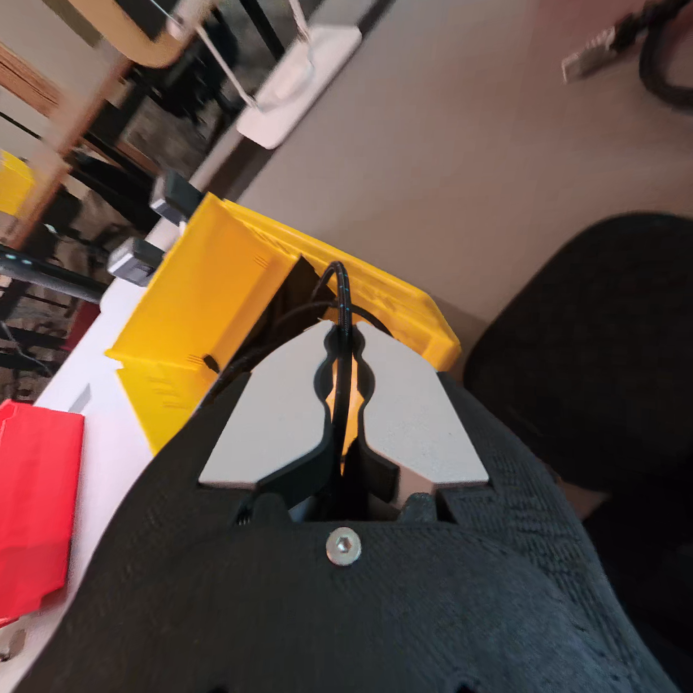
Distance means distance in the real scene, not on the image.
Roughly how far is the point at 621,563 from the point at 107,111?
1.97 metres

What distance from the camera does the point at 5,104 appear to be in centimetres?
303.2

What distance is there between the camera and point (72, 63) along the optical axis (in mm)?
4297

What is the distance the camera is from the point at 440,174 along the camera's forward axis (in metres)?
0.31

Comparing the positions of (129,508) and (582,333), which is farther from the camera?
(582,333)

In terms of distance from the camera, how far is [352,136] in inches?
15.49

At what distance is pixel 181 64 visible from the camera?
136.1cm

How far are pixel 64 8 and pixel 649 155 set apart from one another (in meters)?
7.09

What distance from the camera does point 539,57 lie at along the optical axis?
0.29 meters

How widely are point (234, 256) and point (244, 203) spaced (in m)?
0.17

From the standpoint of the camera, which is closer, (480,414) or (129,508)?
(129,508)

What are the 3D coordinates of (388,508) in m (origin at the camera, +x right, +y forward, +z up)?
(0.016, 0.108, -0.060)

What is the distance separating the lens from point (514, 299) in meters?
0.22

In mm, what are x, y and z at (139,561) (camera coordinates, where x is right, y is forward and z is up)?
(-36, 51, -38)

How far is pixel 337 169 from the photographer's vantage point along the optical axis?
388 millimetres

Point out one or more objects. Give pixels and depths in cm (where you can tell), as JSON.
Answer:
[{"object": "black braided HDMI cable", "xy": [338, 277]}, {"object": "red bin", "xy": [34, 506], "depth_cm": 42.5}, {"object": "yellow bin", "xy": [225, 300], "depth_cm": 37.2}]

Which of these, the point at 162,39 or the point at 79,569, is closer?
the point at 162,39

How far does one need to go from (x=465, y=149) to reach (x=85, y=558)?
28.20 inches
